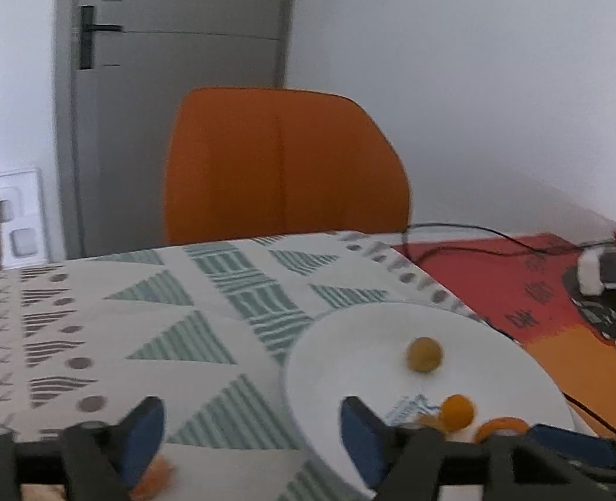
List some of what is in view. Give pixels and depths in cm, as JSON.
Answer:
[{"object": "stray orange fruit", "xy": [156, 483], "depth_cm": 19.6}, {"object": "tablecloth", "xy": [24, 345], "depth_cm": 27.7}]

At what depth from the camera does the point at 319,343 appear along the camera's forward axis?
11.57 inches

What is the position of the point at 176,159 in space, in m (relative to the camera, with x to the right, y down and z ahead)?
(-0.191, -0.138, 0.619)

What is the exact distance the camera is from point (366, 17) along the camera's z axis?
1204mm

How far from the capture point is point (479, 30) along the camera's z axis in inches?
34.48

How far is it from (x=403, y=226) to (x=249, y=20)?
44.89 inches

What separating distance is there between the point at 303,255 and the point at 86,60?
126.2 centimetres

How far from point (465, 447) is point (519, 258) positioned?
59.6 centimetres

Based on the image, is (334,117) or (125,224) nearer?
(334,117)

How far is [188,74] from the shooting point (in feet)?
4.830

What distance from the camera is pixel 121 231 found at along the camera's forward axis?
1571 millimetres

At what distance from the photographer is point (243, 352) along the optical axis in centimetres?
31.6

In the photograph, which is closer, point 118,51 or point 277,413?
point 277,413

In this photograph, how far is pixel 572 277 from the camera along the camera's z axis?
583 mm

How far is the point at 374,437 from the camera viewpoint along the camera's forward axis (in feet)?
0.338

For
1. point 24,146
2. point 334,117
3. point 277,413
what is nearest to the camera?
point 277,413

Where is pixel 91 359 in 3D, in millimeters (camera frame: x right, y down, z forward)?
(-154, 76, 278)

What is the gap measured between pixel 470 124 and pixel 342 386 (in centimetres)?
86.5
